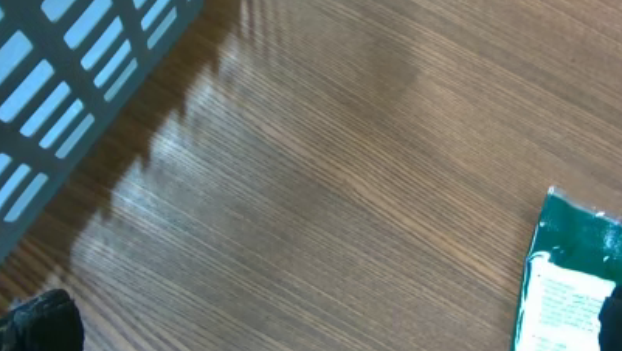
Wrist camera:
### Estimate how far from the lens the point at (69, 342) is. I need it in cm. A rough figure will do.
10

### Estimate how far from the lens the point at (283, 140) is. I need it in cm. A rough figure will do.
32

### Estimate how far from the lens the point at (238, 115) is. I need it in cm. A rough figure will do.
32

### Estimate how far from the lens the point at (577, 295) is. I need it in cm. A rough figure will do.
30

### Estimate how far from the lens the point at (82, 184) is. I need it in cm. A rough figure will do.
31

